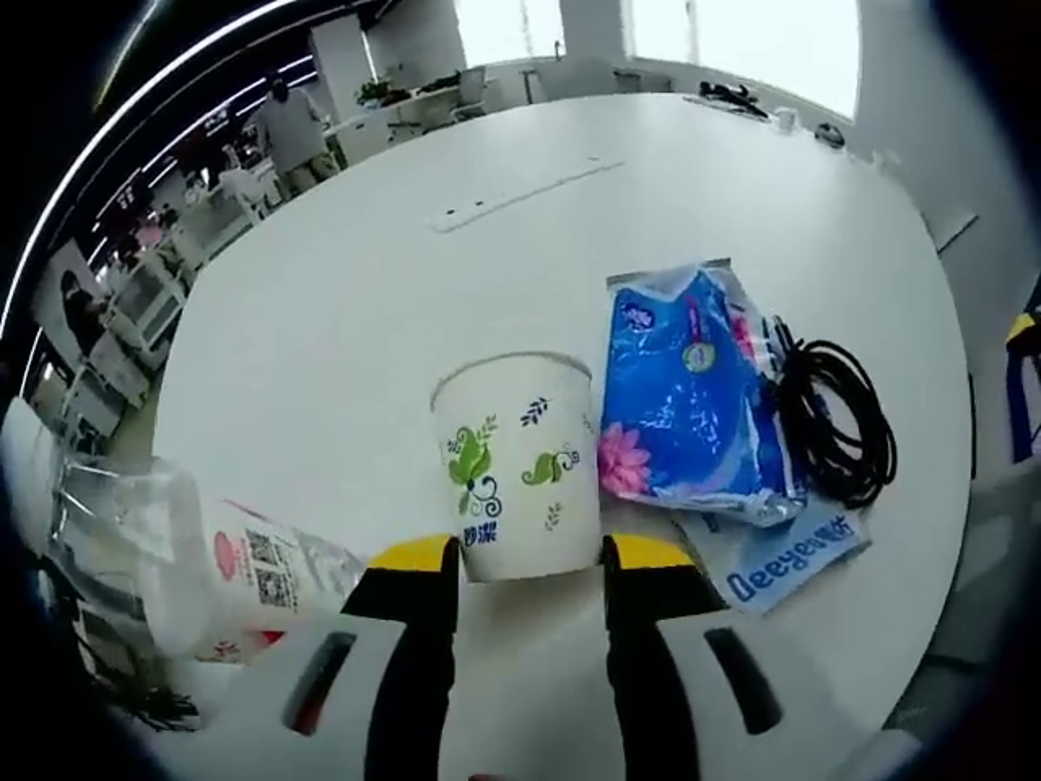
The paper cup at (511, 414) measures 5.5 cm across.
